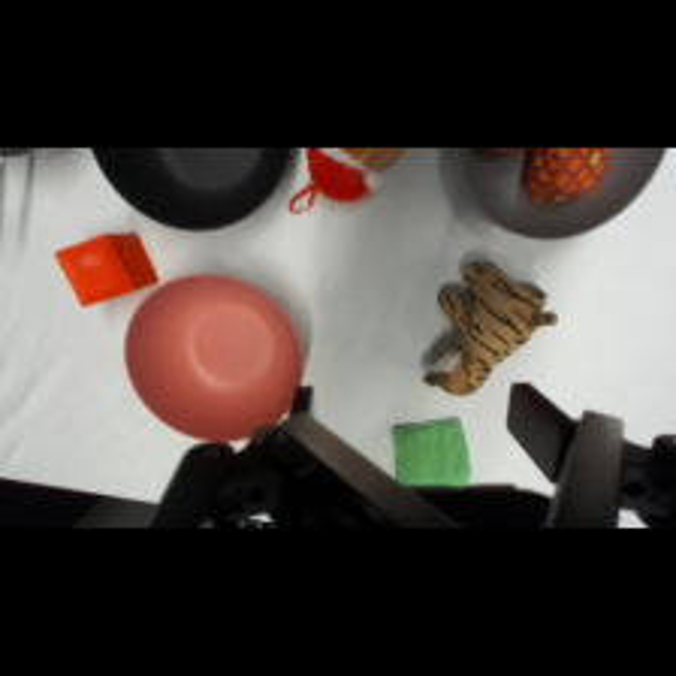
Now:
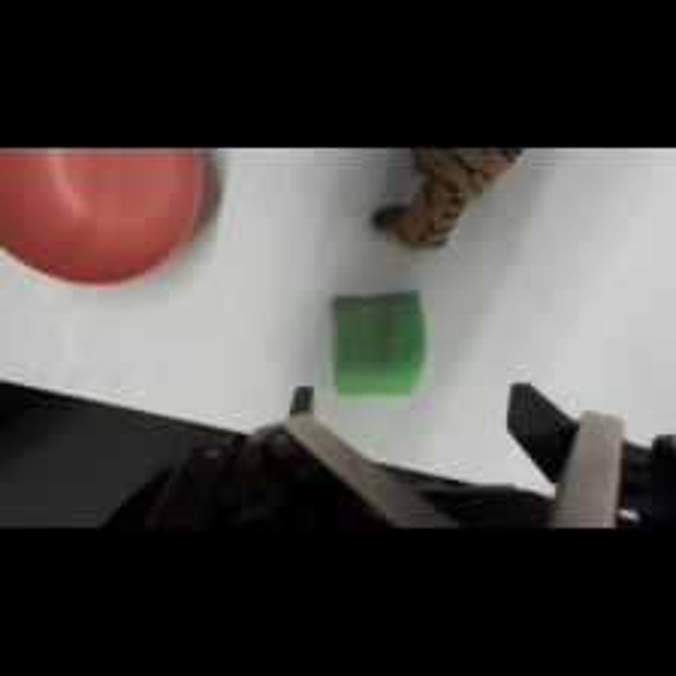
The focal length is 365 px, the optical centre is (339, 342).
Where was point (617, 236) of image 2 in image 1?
[611, 364]
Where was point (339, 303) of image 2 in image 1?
[399, 429]
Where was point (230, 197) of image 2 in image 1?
[313, 361]
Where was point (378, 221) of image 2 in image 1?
[428, 380]
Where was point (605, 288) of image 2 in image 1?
[608, 401]
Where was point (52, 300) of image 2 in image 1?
[179, 441]
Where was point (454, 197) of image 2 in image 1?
[484, 367]
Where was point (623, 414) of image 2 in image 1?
hidden
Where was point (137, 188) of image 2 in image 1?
[246, 361]
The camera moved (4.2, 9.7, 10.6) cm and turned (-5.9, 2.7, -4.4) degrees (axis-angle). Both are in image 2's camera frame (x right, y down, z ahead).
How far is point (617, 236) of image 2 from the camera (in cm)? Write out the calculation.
Match in image 1: (611, 364)
Lens distortion: small
Without the rotation = (611, 364) rotated by (5.9, -2.7, 4.4) degrees = (583, 346)
Disparity in y = 346 - 236 = 110 px
Pixels from centre = 346 - 342 = 4 px
Depth = (focal length * move down - pixels from centre * move ahead) / disparity = (365 * 9.7 - 4 * 10.6) / 110 = (3540.5 - 42.4) / 110 = 3498.1 / 110 = 31.8 cm
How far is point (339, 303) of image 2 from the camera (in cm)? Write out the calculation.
Match in image 1: (399, 429)
Lens distortion: small
Without the rotation = (399, 429) rotated by (5.9, -2.7, 4.4) degrees = (375, 393)
Disparity in y = 393 - 303 = 90 px
Pixels from centre = 393 - 342 = 51 px
Depth = (focal length * move down - pixels from centre * move ahead) / disparity = (365 * 9.7 - 51 * 10.6) / 90 = (3540.5 - 540.6) / 90 = 2999.9 / 90 = 33.3 cm
